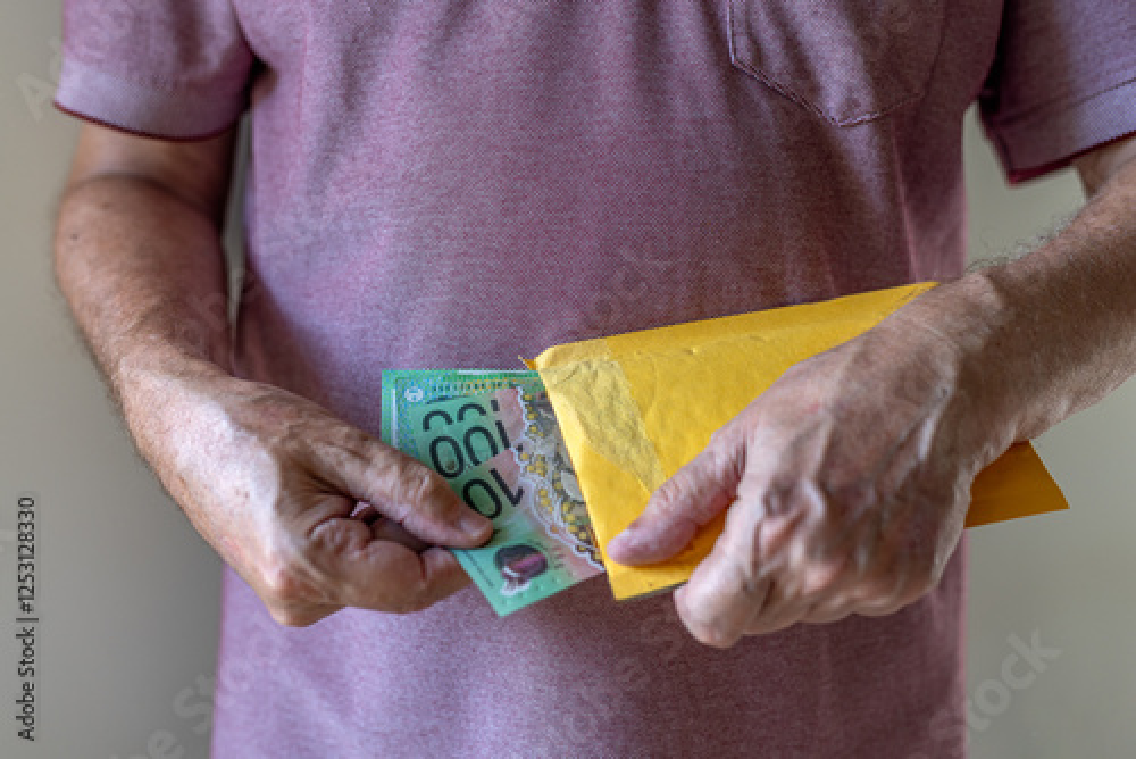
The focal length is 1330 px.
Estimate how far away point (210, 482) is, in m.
0.497
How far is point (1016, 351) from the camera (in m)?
0.482
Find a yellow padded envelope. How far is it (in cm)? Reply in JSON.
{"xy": [707, 389], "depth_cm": 49.7}
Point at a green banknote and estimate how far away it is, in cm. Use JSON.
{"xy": [498, 476], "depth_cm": 50.3}
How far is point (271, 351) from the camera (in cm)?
60.4
